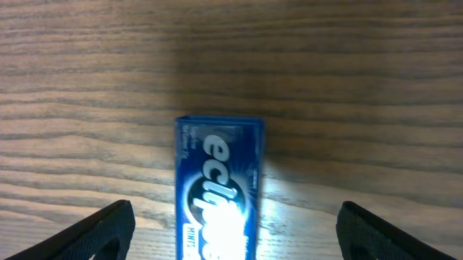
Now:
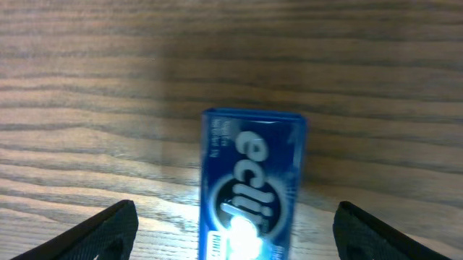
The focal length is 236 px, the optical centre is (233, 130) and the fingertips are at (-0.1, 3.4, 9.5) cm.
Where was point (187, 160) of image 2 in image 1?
[167, 162]
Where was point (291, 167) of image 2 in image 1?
[251, 166]
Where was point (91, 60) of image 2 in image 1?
[81, 76]
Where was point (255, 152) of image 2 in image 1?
[219, 152]
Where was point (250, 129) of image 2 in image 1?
[214, 133]
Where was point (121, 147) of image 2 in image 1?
[109, 152]
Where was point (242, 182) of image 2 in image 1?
[210, 179]
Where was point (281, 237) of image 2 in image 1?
[246, 228]
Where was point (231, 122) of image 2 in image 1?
[198, 127]
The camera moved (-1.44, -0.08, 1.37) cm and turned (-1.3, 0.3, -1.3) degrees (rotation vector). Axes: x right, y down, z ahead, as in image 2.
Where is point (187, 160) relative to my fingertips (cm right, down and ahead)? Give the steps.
Same point in image 1: (167, 162)
Lens distortion: small
Without the rotation = (167, 162) rotated by (1.3, -0.3, 1.3) degrees = (165, 155)
Parallax in x = 165 - 187 = -22 px
Pixels from centre = 165 - 233 = -68 px
Depth = (focal length * move right - pixels from centre * move ahead) / parallax = (236 * (-1.44) - (-68) * 1.37) / (-22) = (-339.84 - (-93.16)) / (-22) = -246.68 / (-22) = 11.2 cm
Right of the camera = (x - centre x) * depth / focal length = (187 - 233) * 11.2 / 236 = -2.2 cm
Down from the camera = (y - centre y) * depth / focal length = (160 - 130) * 11.2 / 236 = 1.4 cm
Offset = (right, down, depth) - fingertips = (-2.2, 1.4, 11.2) - (-0.1, 3.4, 9.5) = (-2.1, -2.0, 1.7) cm
Would closing now pinch that exact spot? no
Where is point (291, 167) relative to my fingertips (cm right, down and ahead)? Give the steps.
Same point in image 1: (251, 166)
Lens distortion: small
Without the rotation = (251, 166) rotated by (1.3, -0.3, 1.3) degrees = (249, 161)
Parallax in x = 249 - 291 = -42 px
Pixels from centre = 249 - 233 = 16 px
Depth = (focal length * move right - pixels from centre * move ahead) / parallax = (236 * (-1.44) - 16 * 1.37) / (-42) = (-339.84 - 21.92) / (-42) = -361.76 / (-42) = 8.6 cm
Right of the camera = (x - centre x) * depth / focal length = (291 - 233) * 8.6 / 236 = 2.1 cm
Down from the camera = (y - centre y) * depth / focal length = (167 - 130) * 8.6 / 236 = 1.3 cm
Offset = (right, down, depth) - fingertips = (2.1, 1.3, 8.6) - (-0.1, 3.4, 9.5) = (2.2, -2.1, -0.9) cm
Would closing now pinch that exact spot? no
